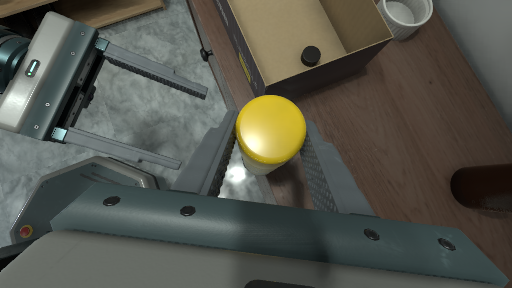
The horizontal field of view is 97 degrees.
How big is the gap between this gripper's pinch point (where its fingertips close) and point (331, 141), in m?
0.231

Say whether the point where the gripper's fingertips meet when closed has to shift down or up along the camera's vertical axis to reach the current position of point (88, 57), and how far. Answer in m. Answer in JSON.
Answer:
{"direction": "up", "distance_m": 0.080}

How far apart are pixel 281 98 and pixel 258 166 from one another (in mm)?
64

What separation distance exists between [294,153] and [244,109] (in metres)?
0.051

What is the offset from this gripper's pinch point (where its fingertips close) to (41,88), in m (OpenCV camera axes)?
(-0.226, -0.041, 0.020)

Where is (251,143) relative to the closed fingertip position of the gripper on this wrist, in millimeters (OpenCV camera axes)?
(-15, 14, -39)

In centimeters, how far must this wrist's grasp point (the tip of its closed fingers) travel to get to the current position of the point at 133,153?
15.8

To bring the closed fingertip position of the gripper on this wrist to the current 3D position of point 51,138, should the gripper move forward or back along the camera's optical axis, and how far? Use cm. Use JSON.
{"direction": "forward", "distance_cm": 2.6}

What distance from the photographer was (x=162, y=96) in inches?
49.56

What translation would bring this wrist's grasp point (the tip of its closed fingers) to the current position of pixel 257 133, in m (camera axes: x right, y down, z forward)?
(-0.011, 0.007, -0.037)

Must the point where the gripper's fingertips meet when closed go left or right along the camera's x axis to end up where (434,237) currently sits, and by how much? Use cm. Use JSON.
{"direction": "right", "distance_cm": 4.6}

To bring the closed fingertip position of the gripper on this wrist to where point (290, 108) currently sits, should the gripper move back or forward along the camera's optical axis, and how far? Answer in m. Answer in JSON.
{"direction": "back", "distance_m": 0.033}

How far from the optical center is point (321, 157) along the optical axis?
14.0cm

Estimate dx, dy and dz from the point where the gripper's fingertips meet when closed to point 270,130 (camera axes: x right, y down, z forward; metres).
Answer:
(-0.001, 0.005, -0.036)

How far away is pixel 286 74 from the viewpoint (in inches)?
16.55

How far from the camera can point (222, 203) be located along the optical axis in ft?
0.251

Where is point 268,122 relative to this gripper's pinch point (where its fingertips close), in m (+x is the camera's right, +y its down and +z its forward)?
(-0.002, -0.001, -0.035)

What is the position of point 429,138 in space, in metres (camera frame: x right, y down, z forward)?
(0.313, -0.010, 0.410)

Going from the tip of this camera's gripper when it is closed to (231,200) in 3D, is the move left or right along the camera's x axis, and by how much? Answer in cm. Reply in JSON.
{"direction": "left", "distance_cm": 2.0}

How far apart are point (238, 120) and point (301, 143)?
51mm
